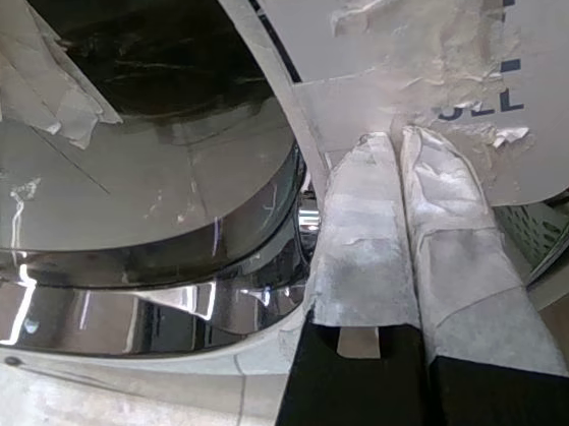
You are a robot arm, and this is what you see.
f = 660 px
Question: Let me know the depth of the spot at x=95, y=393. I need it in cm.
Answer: about 78.1 centimeters

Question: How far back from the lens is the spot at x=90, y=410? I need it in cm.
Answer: about 77.1 centimeters

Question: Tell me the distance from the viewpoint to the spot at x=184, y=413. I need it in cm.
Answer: about 73.5 centimeters

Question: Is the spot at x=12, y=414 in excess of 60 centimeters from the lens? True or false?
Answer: true

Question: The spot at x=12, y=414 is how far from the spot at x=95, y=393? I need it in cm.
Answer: about 10.3 centimeters

